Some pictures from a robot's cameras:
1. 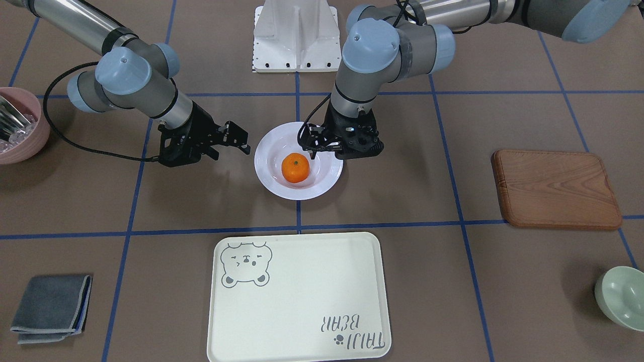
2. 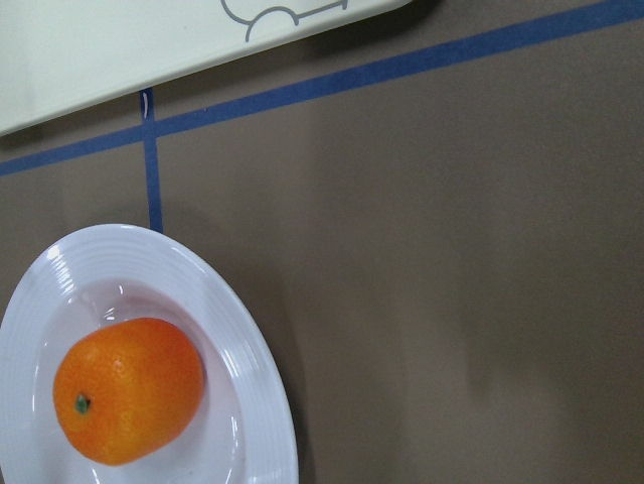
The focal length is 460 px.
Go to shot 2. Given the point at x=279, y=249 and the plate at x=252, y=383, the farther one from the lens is the point at x=279, y=249.
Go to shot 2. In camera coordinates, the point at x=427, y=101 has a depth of 206 mm.
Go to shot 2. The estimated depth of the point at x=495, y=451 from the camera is 198 mm.
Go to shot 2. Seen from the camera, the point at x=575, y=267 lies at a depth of 182 mm.
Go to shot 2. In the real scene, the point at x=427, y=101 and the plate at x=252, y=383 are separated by 149 mm, point to point.
